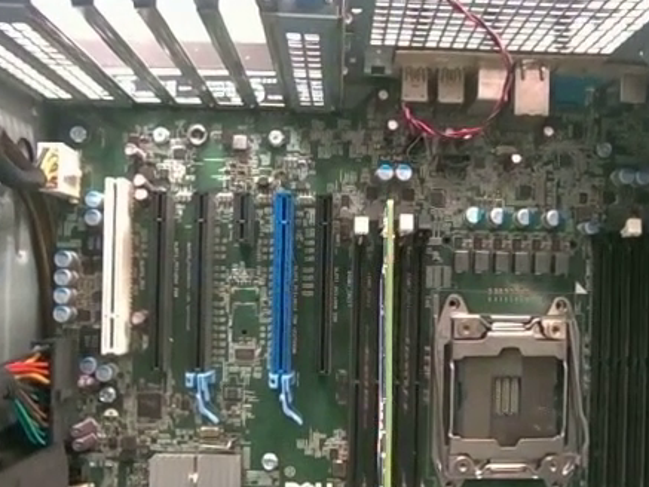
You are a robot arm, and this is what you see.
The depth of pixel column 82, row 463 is 292 millimeters.
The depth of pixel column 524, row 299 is 297 millimeters.
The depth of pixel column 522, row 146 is 304 millimeters.
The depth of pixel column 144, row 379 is 298 millimeters.
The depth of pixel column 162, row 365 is 290 millimeters.
